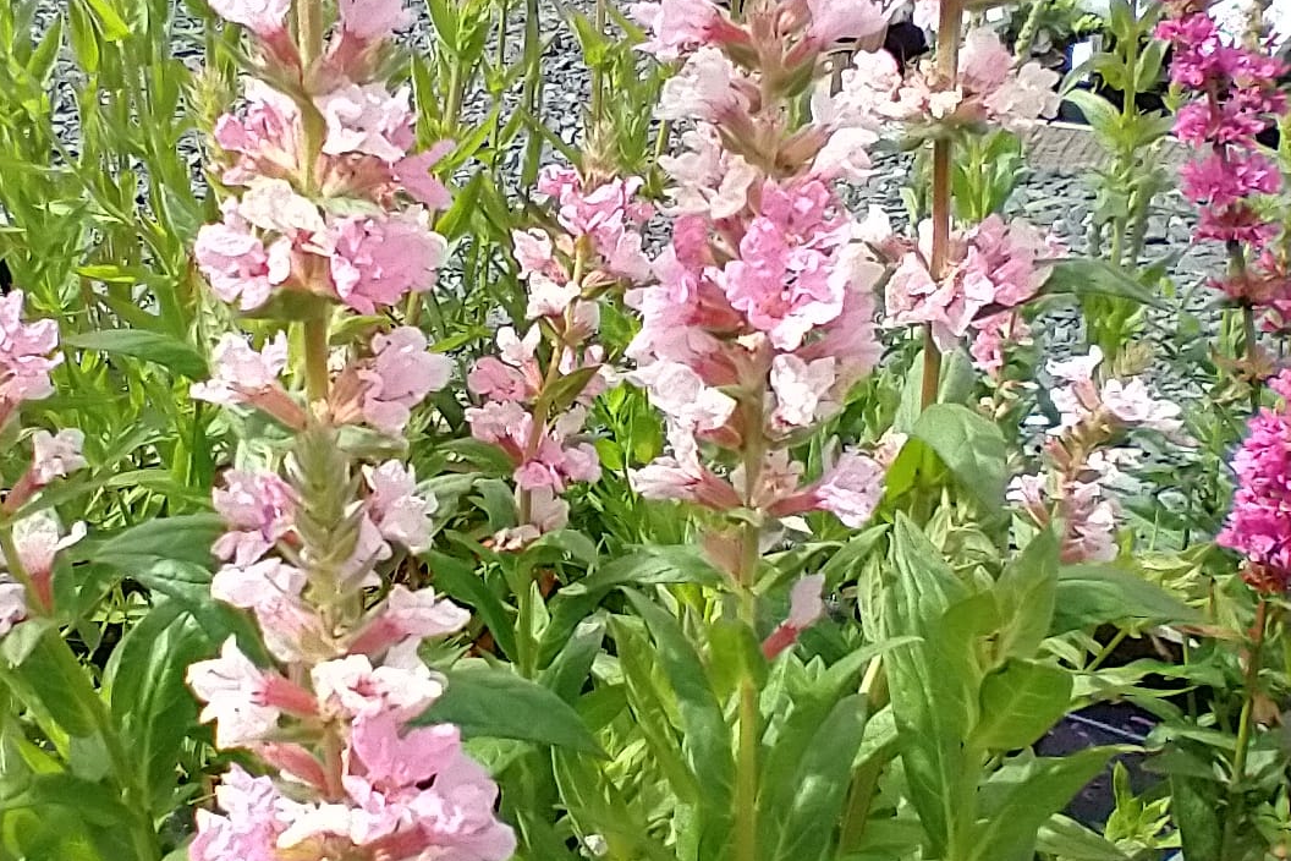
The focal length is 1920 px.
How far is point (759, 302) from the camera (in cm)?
37.7
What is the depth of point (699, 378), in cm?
39.4
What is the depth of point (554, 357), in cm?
54.2
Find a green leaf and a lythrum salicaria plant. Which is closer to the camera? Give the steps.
Green leaf: pixel (932, 674), depth ≈ 41.5 cm
Lythrum salicaria plant: pixel (325, 455), depth ≈ 31.2 cm
Depths: 31.2 < 41.5
Closer: lythrum salicaria plant
